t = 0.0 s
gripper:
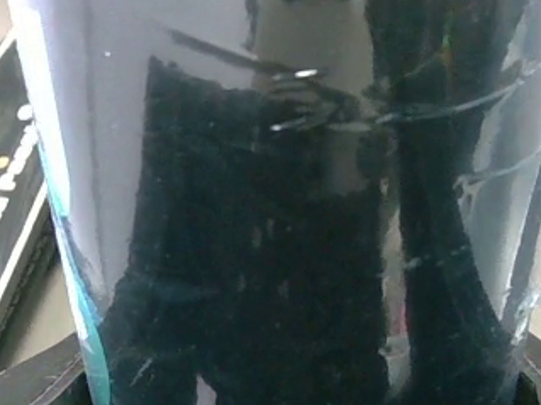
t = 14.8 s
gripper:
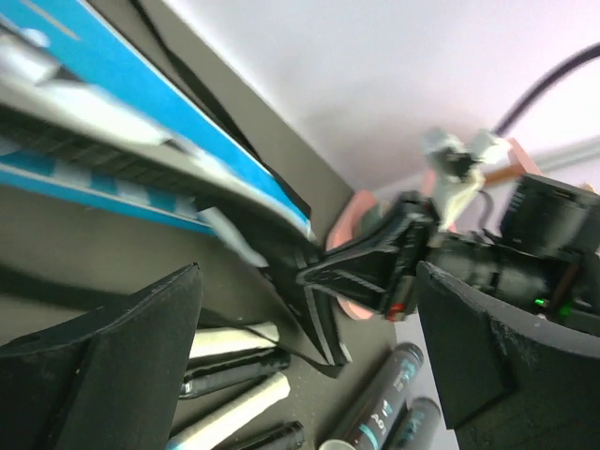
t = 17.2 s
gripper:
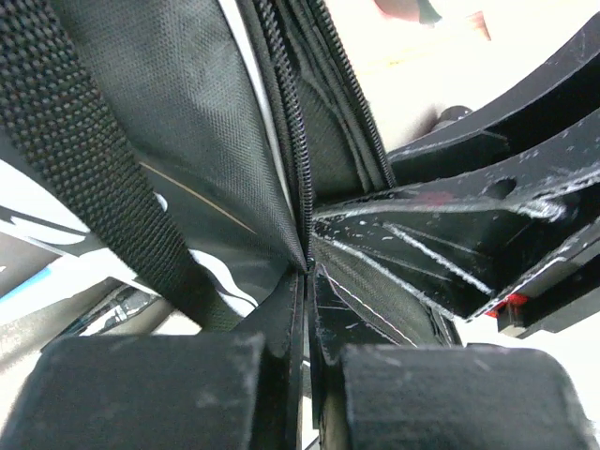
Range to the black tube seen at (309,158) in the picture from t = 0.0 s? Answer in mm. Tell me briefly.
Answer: Depth: 62 millimetres.
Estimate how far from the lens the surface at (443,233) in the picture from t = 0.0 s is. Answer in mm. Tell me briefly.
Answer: Looks like 67 millimetres.
